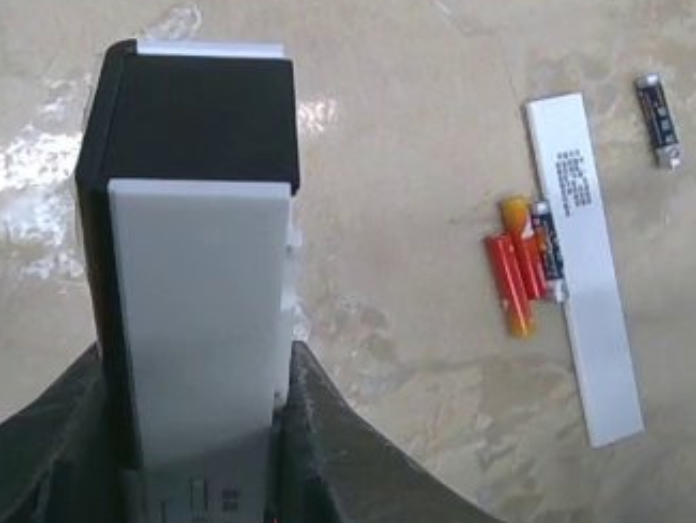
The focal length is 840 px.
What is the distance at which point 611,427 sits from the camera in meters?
0.38

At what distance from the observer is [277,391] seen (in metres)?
0.10

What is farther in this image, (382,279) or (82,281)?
(382,279)

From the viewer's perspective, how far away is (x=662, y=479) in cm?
39.6

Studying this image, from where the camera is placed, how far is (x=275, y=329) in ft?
0.31

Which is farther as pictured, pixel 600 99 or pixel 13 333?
pixel 600 99

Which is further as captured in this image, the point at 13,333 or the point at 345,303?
the point at 345,303

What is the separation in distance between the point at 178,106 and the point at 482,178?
0.907 ft

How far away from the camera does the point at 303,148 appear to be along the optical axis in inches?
12.57

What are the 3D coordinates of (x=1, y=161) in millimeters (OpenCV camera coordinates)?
(-118, -34, 271)

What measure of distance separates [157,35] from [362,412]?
16.3cm

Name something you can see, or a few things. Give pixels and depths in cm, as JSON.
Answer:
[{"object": "white remote", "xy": [195, 337], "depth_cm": 9.6}, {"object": "white back strip", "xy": [583, 264], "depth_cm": 37.1}]

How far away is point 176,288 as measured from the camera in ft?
0.29

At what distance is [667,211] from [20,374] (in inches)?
11.42

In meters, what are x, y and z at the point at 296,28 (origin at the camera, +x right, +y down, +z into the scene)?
(-0.020, -0.090, 0.318)

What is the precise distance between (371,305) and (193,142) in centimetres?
25.0

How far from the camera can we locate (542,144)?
0.36m

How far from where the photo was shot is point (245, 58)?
0.10m
